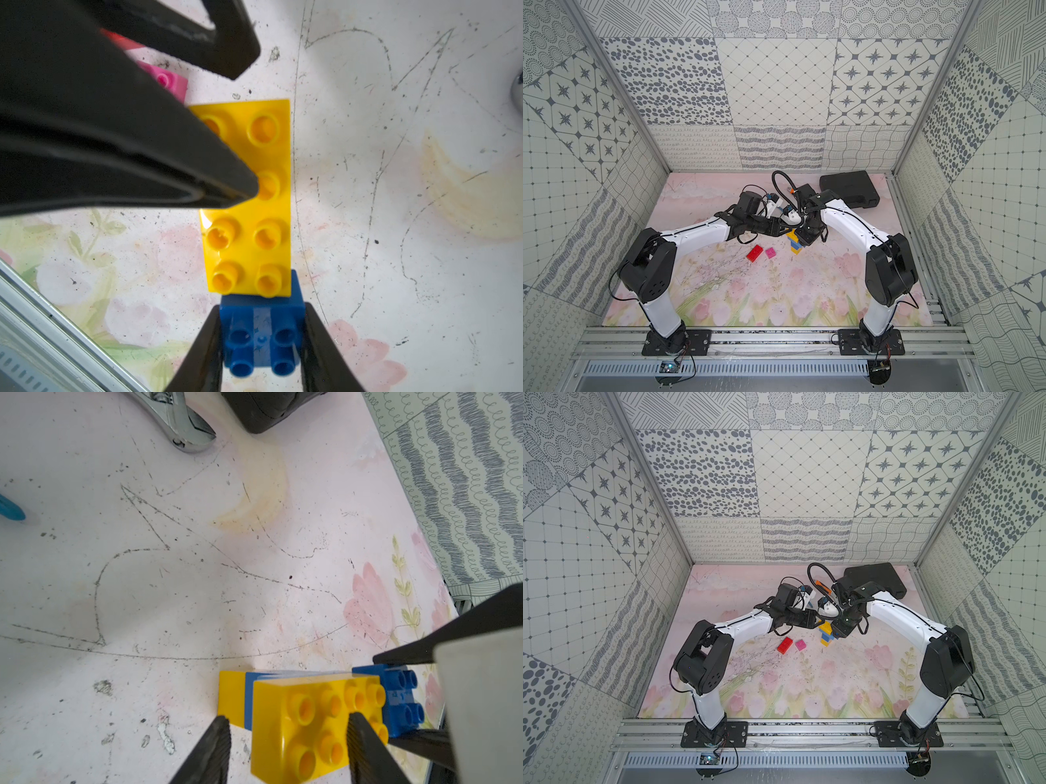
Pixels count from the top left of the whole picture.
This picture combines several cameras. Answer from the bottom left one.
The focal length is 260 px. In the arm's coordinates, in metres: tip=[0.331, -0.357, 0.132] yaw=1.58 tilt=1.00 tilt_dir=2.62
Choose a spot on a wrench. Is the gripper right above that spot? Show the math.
Wrench: at (163, 397)
Where the gripper would land: (289, 729)
Error right in the picture ≈ -0.051 m
Error up in the picture ≈ 0.209 m
Picture right, in the arm's axes = (cos(yaw), sin(yaw)) = (cos(1.58), sin(1.58)) = (-0.009, 1.000)
Picture up, in the arm's axes = (-sin(yaw), cos(yaw)) = (-1.000, -0.009)
Move = error right × picture right + error up × picture up = -0.051 × (-0.009, 1.000) + 0.209 × (-1.000, -0.009) = (-0.209, -0.053) m
New position = tip + move = (0.331, -0.357) + (-0.209, -0.053) = (0.122, -0.410) m
Length of the move = √((-0.209)² + (-0.053)²) = 0.216 m
Lined up (within 0.02 m)? 0.216 ≥ 0.02, so no
